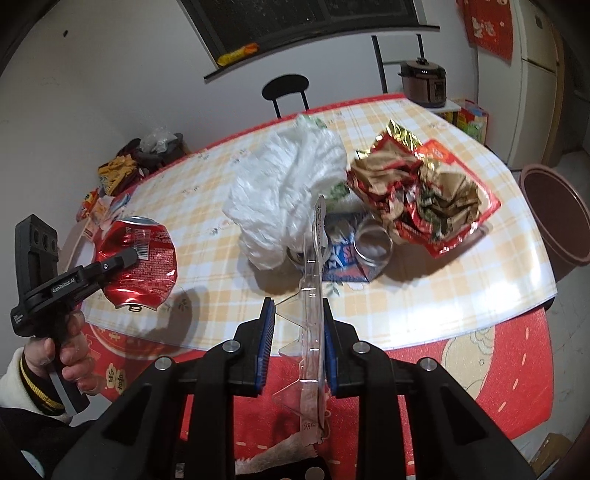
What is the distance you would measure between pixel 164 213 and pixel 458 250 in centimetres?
64.0

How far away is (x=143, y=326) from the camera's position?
1.122ft

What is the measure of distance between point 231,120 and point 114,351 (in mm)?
1409

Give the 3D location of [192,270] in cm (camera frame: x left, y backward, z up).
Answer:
(18.0, -37.4, -4.3)

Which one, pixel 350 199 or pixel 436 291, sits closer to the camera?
pixel 436 291

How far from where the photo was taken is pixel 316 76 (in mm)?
1112

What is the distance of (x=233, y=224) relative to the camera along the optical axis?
1.322 feet

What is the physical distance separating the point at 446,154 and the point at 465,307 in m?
0.20

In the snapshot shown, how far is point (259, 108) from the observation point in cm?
124.7

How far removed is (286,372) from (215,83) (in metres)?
1.48

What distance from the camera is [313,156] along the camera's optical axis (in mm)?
191

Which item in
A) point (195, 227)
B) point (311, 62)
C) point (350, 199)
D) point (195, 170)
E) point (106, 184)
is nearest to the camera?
point (350, 199)

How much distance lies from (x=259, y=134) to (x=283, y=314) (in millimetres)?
525

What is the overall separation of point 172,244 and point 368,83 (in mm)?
1533

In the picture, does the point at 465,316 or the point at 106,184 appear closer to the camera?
the point at 465,316

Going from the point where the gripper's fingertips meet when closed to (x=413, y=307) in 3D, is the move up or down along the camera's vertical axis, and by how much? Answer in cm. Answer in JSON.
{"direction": "down", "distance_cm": 3.3}

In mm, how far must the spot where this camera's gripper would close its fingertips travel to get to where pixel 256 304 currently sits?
178

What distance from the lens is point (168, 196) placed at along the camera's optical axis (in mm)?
588

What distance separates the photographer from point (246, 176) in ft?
0.77

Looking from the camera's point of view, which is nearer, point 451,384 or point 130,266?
point 451,384

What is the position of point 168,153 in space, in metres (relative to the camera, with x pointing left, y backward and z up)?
(0.743, -1.124, 0.549)

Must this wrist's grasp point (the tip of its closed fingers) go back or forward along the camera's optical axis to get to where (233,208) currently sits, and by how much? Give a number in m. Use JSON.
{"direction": "forward", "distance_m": 0.103}

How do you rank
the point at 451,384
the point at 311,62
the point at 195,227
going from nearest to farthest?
the point at 451,384 < the point at 195,227 < the point at 311,62

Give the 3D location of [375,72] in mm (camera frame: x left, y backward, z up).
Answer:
(-532, -1079, 1119)

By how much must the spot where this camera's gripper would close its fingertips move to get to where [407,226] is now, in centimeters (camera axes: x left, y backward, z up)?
(-10.5, -6.2, 5.4)

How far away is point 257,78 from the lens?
1.09 m

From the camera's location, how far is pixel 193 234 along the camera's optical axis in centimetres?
43.1
